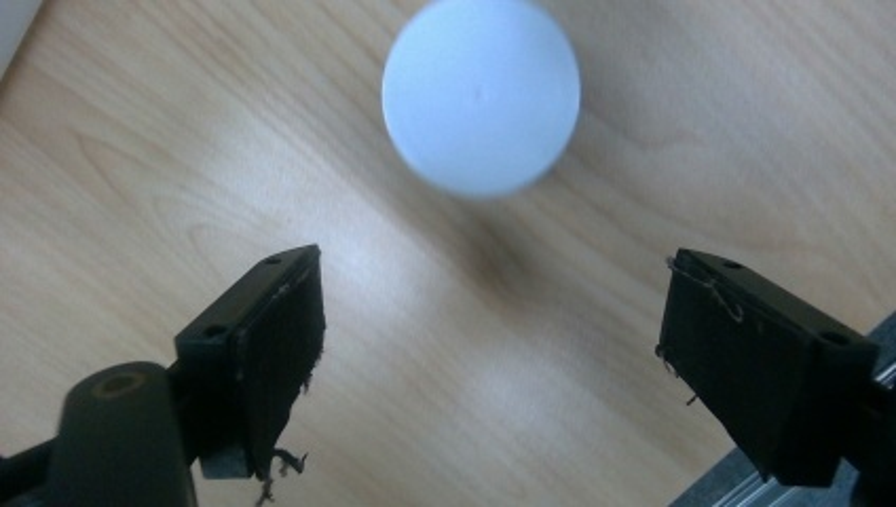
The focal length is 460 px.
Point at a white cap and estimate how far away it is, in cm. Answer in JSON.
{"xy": [480, 79], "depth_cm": 9.2}
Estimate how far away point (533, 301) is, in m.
0.158
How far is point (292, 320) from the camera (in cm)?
8.5
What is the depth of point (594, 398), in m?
0.165
